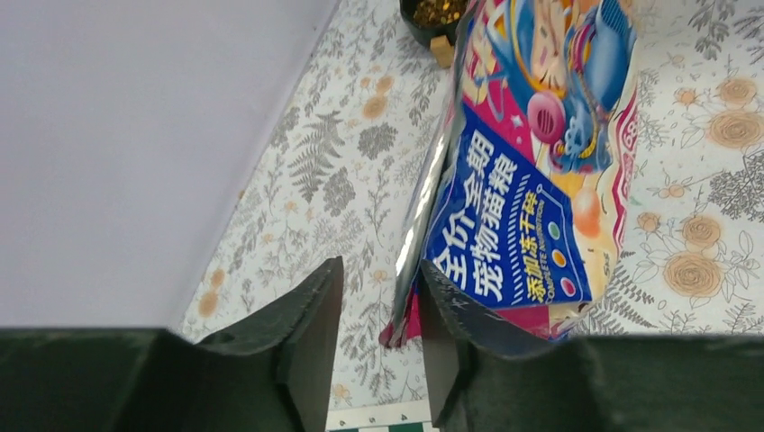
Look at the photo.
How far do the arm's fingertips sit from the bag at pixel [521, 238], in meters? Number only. 0.110
